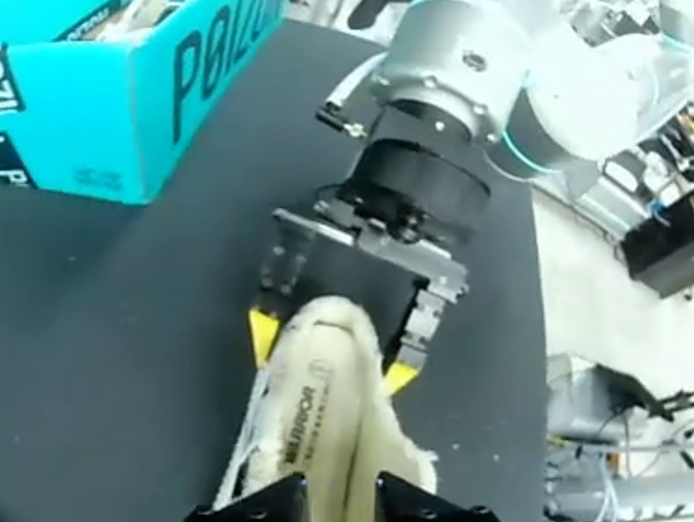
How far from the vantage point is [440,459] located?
27.6cm

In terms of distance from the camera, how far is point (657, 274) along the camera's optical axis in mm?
1638

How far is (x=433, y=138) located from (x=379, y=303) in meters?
0.168

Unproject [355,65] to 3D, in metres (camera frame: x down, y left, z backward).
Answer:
(-0.282, -0.012, -0.514)

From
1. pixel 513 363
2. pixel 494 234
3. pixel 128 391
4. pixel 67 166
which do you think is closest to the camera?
pixel 128 391

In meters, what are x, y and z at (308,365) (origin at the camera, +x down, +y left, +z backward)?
(0.063, 0.023, -0.233)

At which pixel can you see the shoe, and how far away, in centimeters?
[321, 437], 21.3 centimeters

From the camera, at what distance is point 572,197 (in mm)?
1683

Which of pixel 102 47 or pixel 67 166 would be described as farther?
pixel 67 166

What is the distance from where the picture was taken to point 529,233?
462mm

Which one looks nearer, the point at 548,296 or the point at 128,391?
the point at 128,391

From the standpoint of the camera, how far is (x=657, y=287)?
67.80 inches

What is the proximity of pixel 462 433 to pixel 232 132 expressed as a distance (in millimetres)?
355

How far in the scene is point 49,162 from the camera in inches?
9.78

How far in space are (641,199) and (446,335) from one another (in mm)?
2124

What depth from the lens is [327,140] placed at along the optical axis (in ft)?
1.341

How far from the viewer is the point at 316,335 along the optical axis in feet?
0.796

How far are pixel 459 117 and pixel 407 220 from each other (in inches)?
2.63
